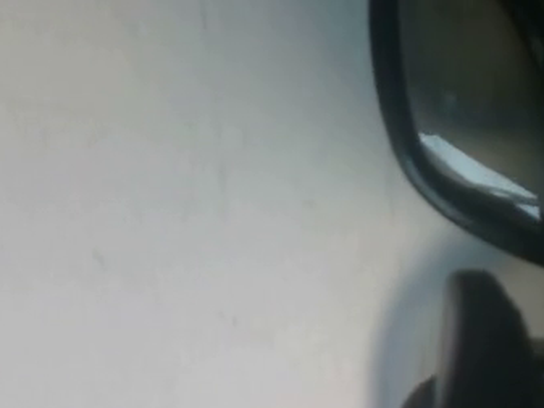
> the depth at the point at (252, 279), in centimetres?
~16.8 centimetres.
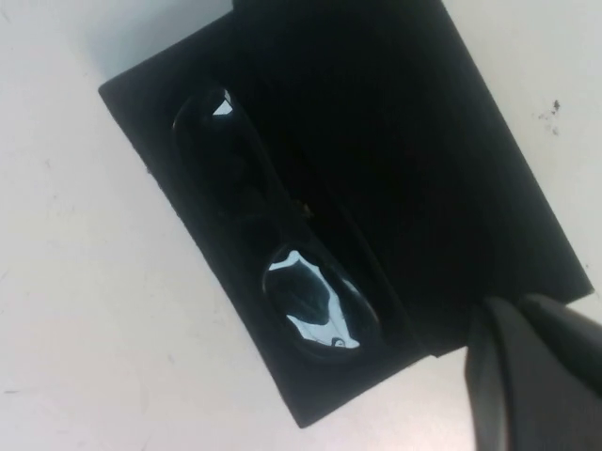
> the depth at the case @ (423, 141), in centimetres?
~23.4 centimetres.
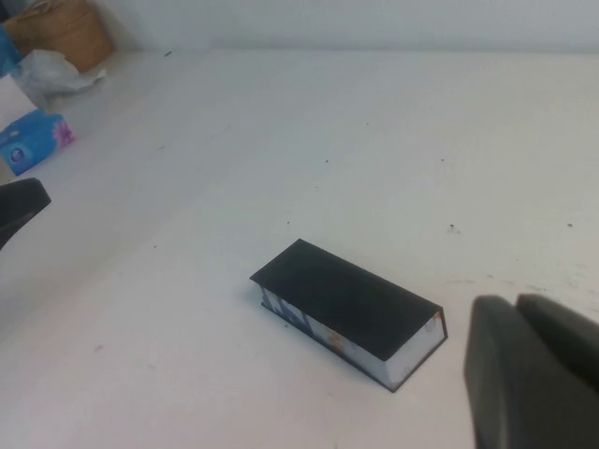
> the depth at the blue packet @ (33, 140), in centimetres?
~98.4 centimetres.
